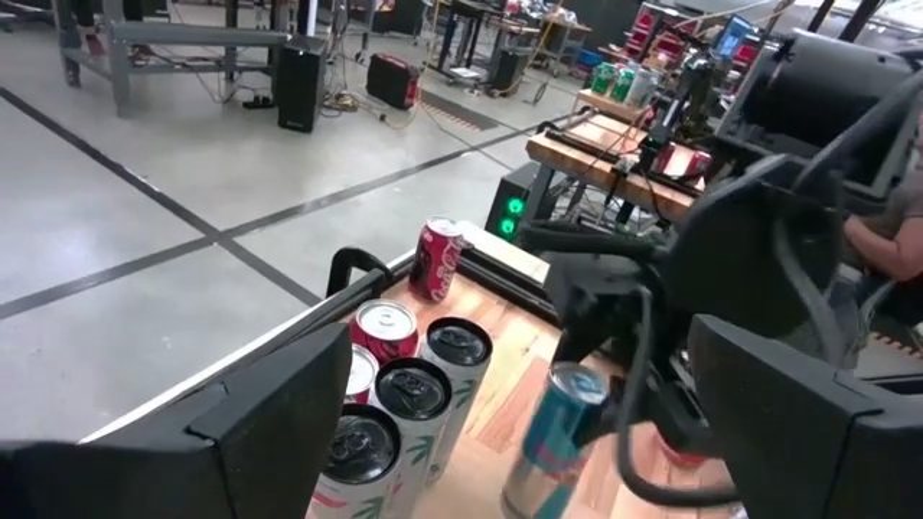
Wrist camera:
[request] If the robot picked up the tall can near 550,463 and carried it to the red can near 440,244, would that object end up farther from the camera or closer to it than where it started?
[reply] farther
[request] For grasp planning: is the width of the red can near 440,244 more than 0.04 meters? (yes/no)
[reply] Yes.
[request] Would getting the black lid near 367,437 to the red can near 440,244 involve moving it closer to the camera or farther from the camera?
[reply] farther
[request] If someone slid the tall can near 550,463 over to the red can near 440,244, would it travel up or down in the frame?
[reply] up
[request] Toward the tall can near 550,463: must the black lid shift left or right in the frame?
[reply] right
